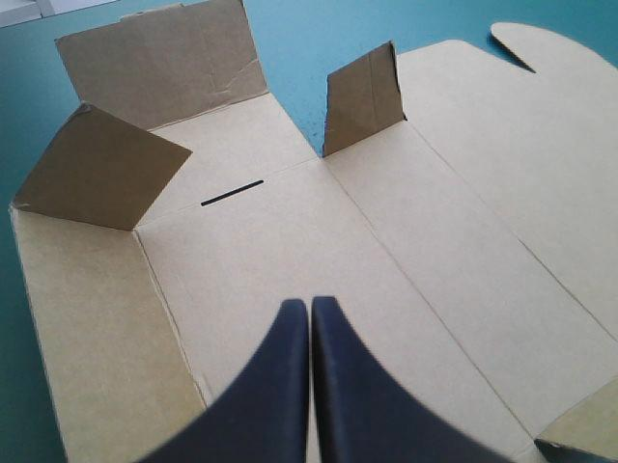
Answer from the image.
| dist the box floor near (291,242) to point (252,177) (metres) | 0.08 |
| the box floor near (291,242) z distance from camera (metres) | 0.39 |
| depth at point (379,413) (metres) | 0.07 |
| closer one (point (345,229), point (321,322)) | point (321,322) |
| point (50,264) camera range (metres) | 0.30 |
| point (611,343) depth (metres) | 0.35 |
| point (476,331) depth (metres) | 0.35 |
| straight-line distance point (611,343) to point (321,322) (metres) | 0.34 |
